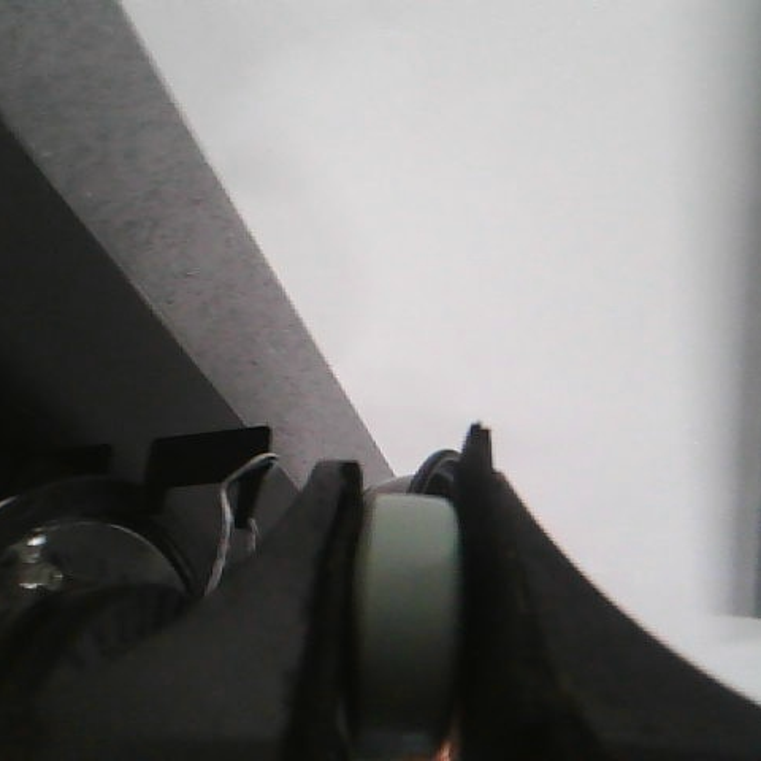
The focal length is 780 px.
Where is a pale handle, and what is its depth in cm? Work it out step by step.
Location: (408, 619)
Edge pixels: (353, 625), (460, 627)
Size in the image = √((460 − 353)² + (627 − 625)²) = 107 px
Physical size ≈ 1.3 cm
Distance from the camera = focal length × physical size ÷ size in the image = 780 × 1.3 ÷ 107 = 9.5 cm
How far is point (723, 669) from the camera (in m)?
0.91
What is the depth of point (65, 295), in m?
0.28
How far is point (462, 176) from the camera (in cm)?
38.8
